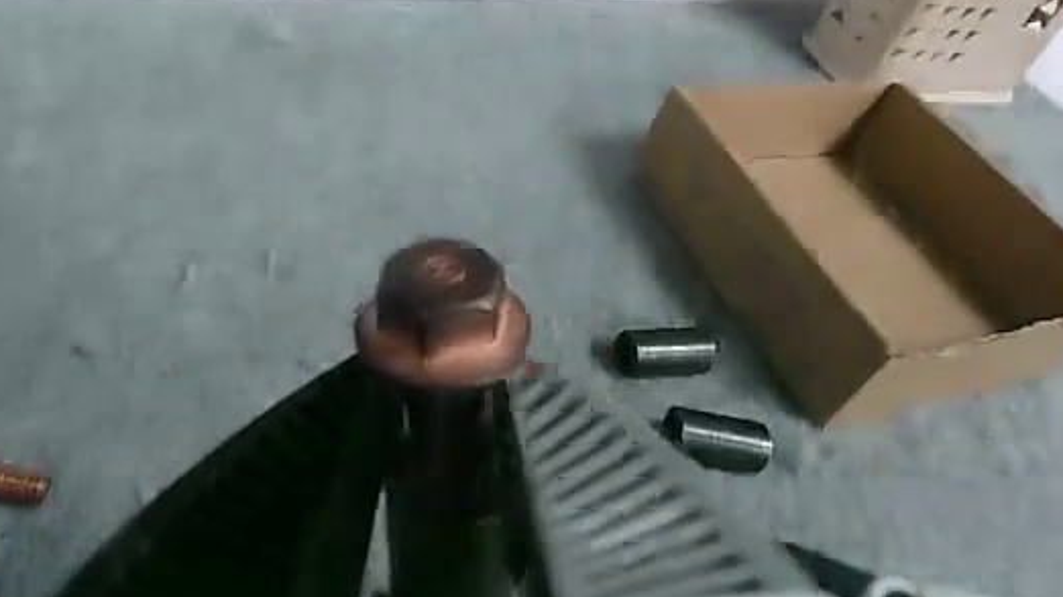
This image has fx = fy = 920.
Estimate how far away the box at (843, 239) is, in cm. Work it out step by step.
Physical size ≈ 18.0 cm
Edge pixels: (676, 92), (1004, 382)
Size in pixels = √((1004 - 676)² + (382 - 92)²) = 438 px
Depth = focal length × physical size / size in pixels = 920 × 18.0 / 438 = 37.8 cm
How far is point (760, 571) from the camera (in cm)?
7.8
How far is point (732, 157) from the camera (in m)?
0.378
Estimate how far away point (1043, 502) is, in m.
0.350
